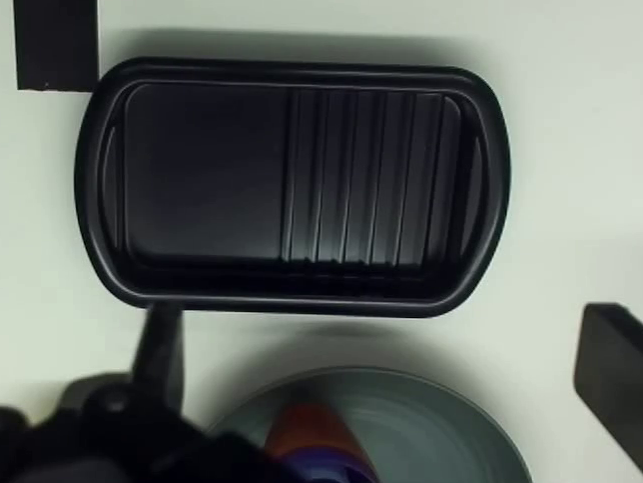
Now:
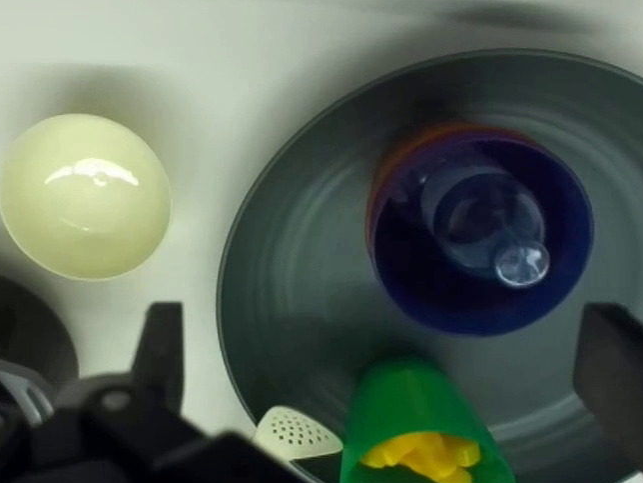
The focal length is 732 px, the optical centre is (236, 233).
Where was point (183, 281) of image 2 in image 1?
out of view
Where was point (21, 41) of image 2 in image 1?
[14, 371]
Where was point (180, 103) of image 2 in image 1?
hidden
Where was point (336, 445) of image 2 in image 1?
out of view
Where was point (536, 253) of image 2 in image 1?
out of view
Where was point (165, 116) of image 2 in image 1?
hidden
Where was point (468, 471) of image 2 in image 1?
out of view
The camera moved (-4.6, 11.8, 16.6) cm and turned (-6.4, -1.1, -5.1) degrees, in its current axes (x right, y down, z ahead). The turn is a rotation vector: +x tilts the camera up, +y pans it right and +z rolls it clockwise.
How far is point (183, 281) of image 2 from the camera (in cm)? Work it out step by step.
Same point in image 1: out of view, so can't triangulate
Depth ≈ 39.4 cm
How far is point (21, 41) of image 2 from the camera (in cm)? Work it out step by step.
Same point in image 1: (14, 371)
Lens distortion: small
Corrected for the turn = (14, 371) rotated by (6.4, 1.1, 5.1) degrees = (24, 268)
Disparity in y = 268 - 41 = 227 px
Pixels from centre = 268 - 233 = 35 px
Depth = (focal length * move down - pixels from centre * move ahead) / disparity = (732 * 11.8 - 35 * 16.6) / 227 = (8637.6 - 581) / 227 = 8056.6 / 227 = 35.5 cm
